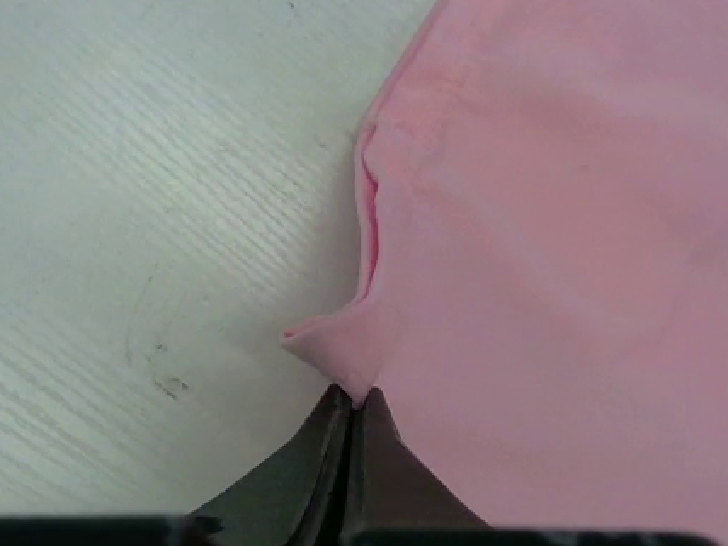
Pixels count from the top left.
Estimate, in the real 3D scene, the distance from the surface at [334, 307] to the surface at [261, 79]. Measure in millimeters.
The distance is about 73 millimeters.
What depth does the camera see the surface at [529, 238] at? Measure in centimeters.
Somewhere near 21.9 centimeters.
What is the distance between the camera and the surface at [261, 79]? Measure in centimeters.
Its depth is about 20.9 centimeters.
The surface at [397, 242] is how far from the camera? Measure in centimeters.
Maybe 21.2 centimeters.
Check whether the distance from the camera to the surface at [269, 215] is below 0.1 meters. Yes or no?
No.
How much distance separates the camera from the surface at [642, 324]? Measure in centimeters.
Somewhere near 22.6 centimeters.
